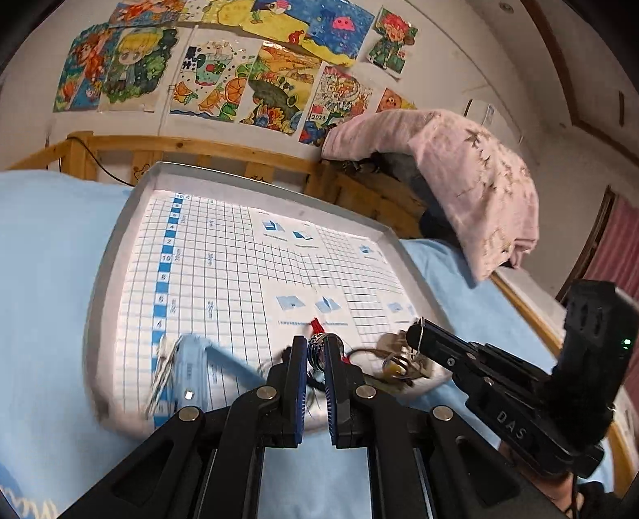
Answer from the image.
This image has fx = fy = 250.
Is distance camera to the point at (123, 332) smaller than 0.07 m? No.
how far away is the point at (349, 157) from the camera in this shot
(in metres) 0.835 m.
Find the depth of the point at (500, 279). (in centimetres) 46.1 cm.
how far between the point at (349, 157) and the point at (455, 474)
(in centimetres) 90.2 cm.
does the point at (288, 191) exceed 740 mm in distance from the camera No.
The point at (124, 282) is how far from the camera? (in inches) 5.5 in.
